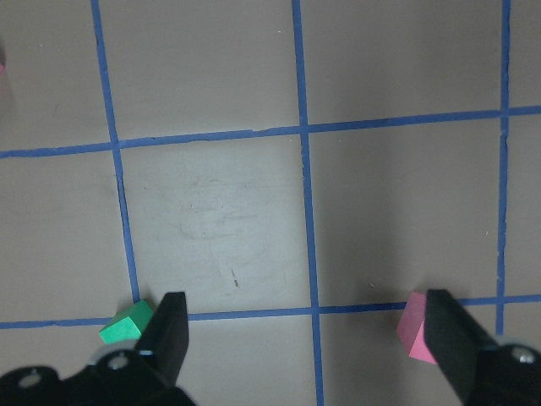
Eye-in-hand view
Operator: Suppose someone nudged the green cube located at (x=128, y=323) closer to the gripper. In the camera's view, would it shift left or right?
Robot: right
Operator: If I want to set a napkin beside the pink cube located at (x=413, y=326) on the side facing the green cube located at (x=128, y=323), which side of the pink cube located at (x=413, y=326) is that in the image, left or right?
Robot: left
